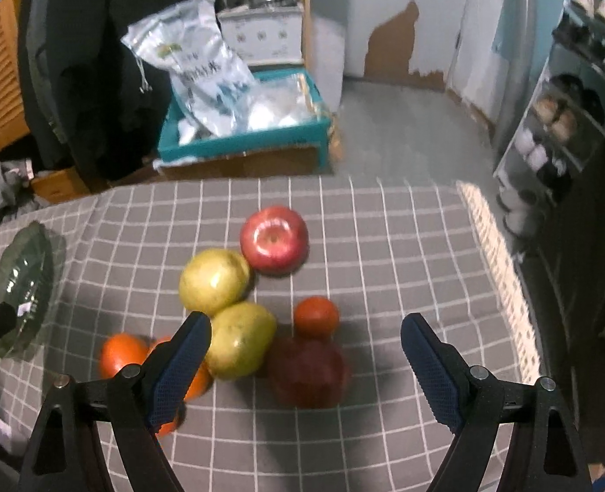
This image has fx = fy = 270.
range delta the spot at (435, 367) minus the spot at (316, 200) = -27.3 cm
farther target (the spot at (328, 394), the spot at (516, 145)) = The spot at (516, 145)
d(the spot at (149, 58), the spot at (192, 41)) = 11.7 cm
